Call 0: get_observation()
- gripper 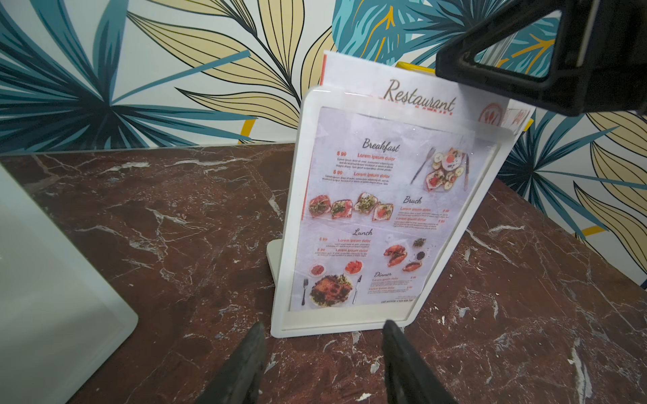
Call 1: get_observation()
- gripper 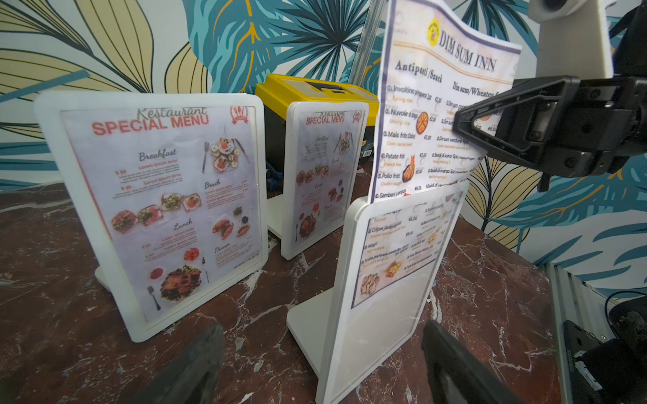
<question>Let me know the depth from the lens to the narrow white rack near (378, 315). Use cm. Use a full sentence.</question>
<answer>The camera is separated from the narrow white rack near (378, 315) by 22.5 centimetres.</answer>
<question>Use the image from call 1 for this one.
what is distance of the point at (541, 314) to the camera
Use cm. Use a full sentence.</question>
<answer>From the lens, the point at (541, 314) is about 43.8 centimetres away.</answer>
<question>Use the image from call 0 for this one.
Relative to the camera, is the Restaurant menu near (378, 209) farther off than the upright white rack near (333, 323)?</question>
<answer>no</answer>
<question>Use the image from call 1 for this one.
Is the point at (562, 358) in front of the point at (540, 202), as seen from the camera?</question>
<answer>yes</answer>
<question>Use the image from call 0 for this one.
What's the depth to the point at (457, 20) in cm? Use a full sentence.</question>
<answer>Relative to the camera, the point at (457, 20) sits at a depth of 54.5 centimetres.</answer>
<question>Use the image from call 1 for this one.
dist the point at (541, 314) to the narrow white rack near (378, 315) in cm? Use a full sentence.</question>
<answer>Taking depth into account, the point at (541, 314) and the narrow white rack near (378, 315) are 43.6 centimetres apart.</answer>
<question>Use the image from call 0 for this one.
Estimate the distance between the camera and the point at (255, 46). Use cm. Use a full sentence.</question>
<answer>The point at (255, 46) sits 38.1 centimetres from the camera.</answer>
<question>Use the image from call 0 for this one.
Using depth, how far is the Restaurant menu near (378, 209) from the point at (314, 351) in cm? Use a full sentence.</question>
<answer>Taking depth into account, the Restaurant menu near (378, 209) and the point at (314, 351) are 15.7 centimetres apart.</answer>
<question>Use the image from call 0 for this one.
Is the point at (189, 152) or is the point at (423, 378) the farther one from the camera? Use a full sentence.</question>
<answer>As for the point at (189, 152) and the point at (423, 378), the farther away is the point at (189, 152).</answer>
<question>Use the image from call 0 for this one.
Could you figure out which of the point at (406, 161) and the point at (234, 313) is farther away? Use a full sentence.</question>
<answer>When the point at (406, 161) and the point at (234, 313) are compared by camera distance, the farther is the point at (234, 313).</answer>
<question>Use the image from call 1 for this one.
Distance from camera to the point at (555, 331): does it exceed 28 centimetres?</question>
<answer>yes</answer>
